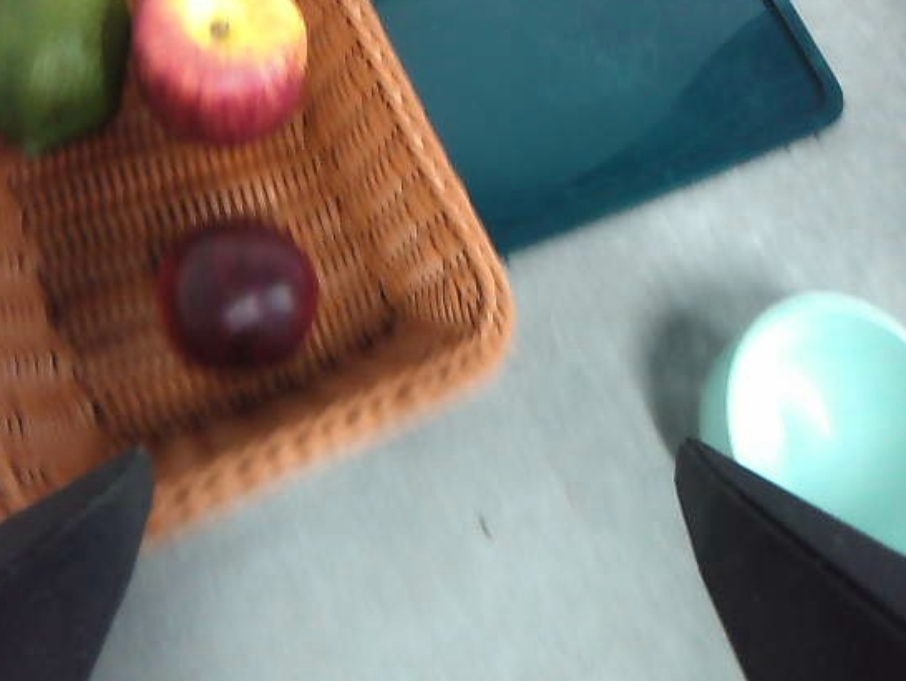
| EE-frame delta to the dark flat tray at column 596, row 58 (m; count right and down and forward as positive) | 0.098, -0.041, 0.332 |
| alignment offset from the tool axis to the red-yellow apple (m; positive means right and down) | -0.076, -0.055 |
| the brown wicker basket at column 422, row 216 from gripper fingertips (m) | 0.199 |
| the dark maroon plum offset left or right of the fingertips (m; count right as positive) | -0.065 |
| end effector centering move for the green fruit (m; use signs: + is right and down) | -0.140, -0.054 |
| the dark maroon plum forward separation from fingertips along the approach axis (m) | 0.145 |
